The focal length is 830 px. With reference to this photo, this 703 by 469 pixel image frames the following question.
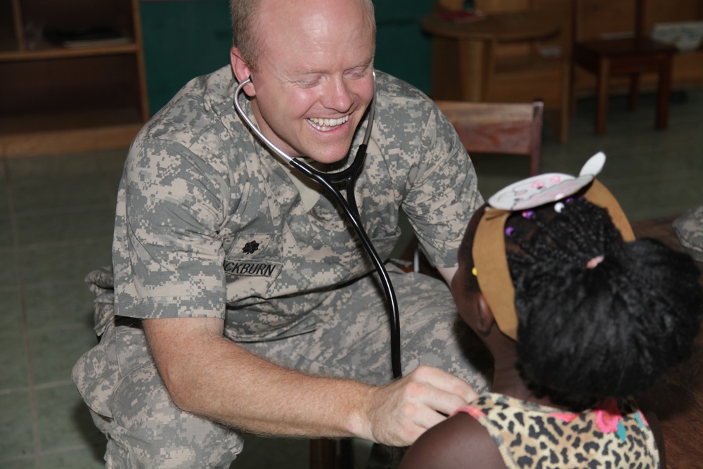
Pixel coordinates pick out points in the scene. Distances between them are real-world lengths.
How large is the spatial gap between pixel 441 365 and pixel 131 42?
10.8 ft

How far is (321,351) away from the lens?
5.74ft

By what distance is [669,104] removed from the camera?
5.11m

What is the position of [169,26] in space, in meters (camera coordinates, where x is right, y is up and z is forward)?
(-0.98, 1.13, 4.52)

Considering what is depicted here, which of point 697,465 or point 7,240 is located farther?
point 7,240

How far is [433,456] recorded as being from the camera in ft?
3.16

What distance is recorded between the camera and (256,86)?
1507 millimetres

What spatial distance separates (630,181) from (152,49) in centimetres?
259

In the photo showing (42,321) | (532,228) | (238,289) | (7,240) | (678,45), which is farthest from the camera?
(678,45)

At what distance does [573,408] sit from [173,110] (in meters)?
0.92

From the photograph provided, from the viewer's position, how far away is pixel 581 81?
16.9ft

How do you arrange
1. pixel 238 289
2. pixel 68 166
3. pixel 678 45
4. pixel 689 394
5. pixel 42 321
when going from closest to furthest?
pixel 689 394, pixel 238 289, pixel 42 321, pixel 68 166, pixel 678 45

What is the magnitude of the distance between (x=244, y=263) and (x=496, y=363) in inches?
26.2

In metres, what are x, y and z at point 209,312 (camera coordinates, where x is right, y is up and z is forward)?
(-0.23, -0.13, 1.37)

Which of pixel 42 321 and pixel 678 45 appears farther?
pixel 678 45

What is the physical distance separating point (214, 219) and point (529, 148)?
0.92m

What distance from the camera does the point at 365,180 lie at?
167cm

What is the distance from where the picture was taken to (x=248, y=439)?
2.16 metres

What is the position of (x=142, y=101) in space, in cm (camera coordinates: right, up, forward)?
(-112, 71, 448)

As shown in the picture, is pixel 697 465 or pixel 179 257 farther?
pixel 179 257

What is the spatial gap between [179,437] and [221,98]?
25.0 inches

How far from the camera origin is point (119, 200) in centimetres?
154

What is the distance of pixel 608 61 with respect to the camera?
4.45 metres
